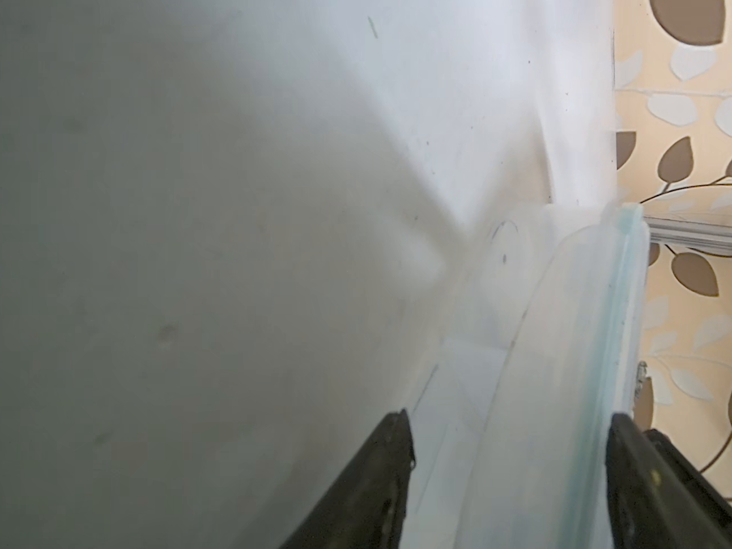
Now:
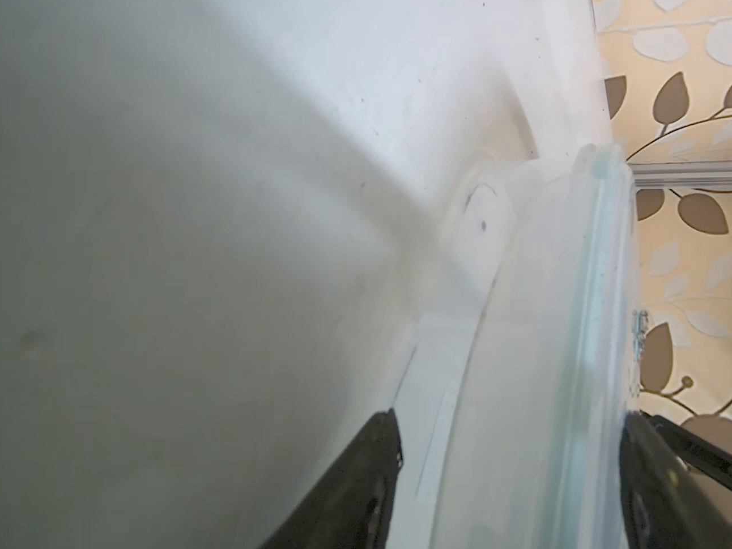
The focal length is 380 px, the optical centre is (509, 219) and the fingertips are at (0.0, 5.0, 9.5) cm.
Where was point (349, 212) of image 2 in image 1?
[404, 239]
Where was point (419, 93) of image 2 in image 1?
[470, 139]
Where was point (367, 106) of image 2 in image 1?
[430, 148]
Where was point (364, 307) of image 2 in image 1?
[403, 325]
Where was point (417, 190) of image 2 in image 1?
[458, 224]
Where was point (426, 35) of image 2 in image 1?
[482, 88]
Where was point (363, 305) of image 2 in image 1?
[403, 323]
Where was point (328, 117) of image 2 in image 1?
[401, 155]
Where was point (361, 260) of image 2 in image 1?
[407, 283]
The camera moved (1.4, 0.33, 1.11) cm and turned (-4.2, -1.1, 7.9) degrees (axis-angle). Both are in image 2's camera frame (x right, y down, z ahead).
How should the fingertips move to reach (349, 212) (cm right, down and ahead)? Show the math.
In image 1: (404, 239)
Lens distortion: small
With the camera's turn undone = (404, 239) rotated by (4.2, 1.1, -7.9) degrees = (414, 225)
Disparity in x = 414 - 349 = 65 px
Pixels from centre = 414 - 509 = -95 px
Depth = (focal length · move right - pixels from centre · move ahead) / disparity = (380 · 1.4 - (-95) · 1.11) / 65 = (532 - (-105.45)) / 65 = 637.45 / 65 = 9.8 cm
Right of the camera = (x - centre x) · depth / focal length = (349 - 509) · 9.8 / 380 = -4.1 cm
Down from the camera = (y - centre y) · depth / focal length = (212 - 219) · 9.8 / 380 = -0.2 cm
From the fingertips = (right, down, depth) - fingertips = (-4.1, -0.2, 9.8) - (0.0, 5.0, 9.5) = (-4.1, -5.2, 0.3) cm
Would closing now pinch that exact spot? no
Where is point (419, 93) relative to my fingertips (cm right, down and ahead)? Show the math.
In image 1: (470, 139)
Lens distortion: small
With the camera's turn undone = (470, 139) rotated by (4.2, 1.1, -7.9) degrees = (464, 115)
Disparity in x = 464 - 419 = 45 px
Pixels from centre = 464 - 509 = -45 px
Depth = (focal length · move right - pixels from centre · move ahead) / disparity = (380 · 1.4 - (-45) · 1.11) / 45 = (532 - (-49.95)) / 45 = 581.95 / 45 = 12.9 cm
Right of the camera ≈ -3.1 cm
Down from the camera ≈ -4.0 cm
From the fingertips = (right, down, depth) - fingertips = (-3.1, -4.0, 12.9) - (0.0, 5.0, 9.5) = (-3.1, -9.0, 3.4) cm
Would closing now pinch that exact spot? no
